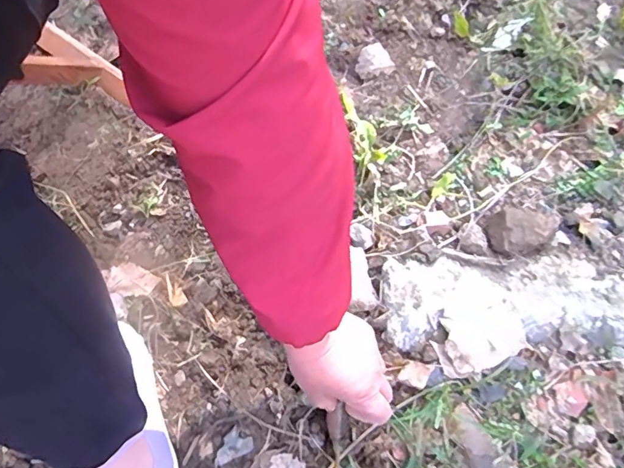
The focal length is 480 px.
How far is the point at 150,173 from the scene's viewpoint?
651mm

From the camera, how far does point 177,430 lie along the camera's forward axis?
0.529 meters

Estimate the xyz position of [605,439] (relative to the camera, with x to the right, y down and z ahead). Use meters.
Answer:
(0.318, 0.226, 0.563)

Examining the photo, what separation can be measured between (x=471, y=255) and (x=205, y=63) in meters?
0.490

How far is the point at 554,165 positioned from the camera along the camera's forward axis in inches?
27.36

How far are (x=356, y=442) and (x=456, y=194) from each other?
0.336 m

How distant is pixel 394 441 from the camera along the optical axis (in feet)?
1.808

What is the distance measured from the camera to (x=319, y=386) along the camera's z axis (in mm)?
470

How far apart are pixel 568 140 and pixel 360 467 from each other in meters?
0.516

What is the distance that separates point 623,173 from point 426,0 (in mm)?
371

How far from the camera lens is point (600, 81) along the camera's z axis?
734 mm

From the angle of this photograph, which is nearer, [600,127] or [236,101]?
[236,101]

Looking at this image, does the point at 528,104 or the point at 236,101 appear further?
the point at 528,104

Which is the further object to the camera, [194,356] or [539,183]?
[539,183]

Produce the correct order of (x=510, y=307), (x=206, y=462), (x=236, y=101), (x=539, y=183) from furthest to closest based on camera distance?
(x=539, y=183) → (x=510, y=307) → (x=206, y=462) → (x=236, y=101)

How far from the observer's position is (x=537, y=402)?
0.572 meters

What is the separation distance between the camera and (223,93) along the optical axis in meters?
0.220

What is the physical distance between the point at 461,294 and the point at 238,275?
0.343 m

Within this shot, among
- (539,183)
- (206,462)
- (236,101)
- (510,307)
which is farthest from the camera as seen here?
(539,183)

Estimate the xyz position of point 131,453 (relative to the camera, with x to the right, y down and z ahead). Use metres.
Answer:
(-0.184, 0.223, 0.473)

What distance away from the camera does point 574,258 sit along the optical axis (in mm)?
638

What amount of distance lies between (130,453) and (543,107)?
69.3cm

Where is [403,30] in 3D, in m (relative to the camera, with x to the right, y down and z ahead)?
(0.133, -0.301, 0.732)
